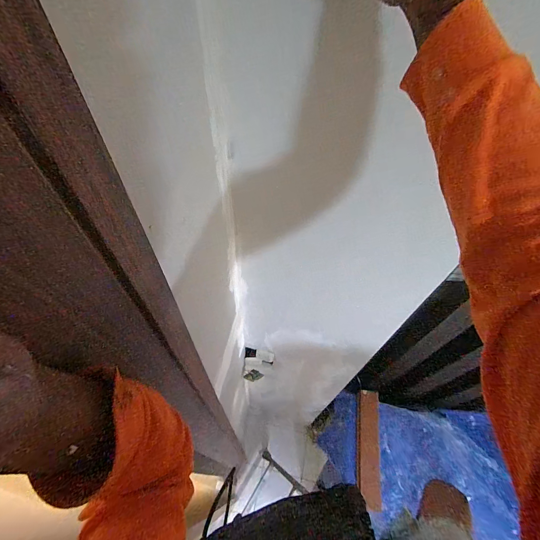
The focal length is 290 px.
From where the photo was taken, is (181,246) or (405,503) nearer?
(181,246)

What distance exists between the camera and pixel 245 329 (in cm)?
118.1

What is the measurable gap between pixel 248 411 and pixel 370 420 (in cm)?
97.3

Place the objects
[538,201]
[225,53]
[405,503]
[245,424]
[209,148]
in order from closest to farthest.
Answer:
[538,201], [225,53], [209,148], [405,503], [245,424]

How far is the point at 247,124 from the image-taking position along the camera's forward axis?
490 mm

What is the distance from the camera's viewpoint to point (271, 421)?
2170mm

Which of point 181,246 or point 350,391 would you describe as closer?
point 181,246

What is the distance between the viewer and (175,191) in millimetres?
382

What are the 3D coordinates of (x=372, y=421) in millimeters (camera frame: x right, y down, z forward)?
(549, 811, 1565)

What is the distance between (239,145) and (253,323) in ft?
2.54

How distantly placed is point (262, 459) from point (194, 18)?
8.007 feet

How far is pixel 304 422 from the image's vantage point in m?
2.13

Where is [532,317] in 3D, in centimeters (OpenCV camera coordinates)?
(18.8, 3.4, 20.8)

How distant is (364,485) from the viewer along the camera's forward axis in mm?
1457

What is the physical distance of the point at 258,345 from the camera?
3.976ft

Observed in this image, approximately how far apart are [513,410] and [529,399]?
0.059 feet

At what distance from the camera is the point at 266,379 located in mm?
2093

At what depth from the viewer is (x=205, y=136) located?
0.42 meters

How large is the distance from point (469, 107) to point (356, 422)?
5.434 feet

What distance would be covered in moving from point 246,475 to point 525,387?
7.663 feet

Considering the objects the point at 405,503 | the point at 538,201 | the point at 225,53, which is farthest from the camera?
the point at 405,503

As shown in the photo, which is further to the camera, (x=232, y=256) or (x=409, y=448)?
(x=409, y=448)

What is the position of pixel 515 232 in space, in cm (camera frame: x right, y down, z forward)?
(18.6, -2.9, 22.1)
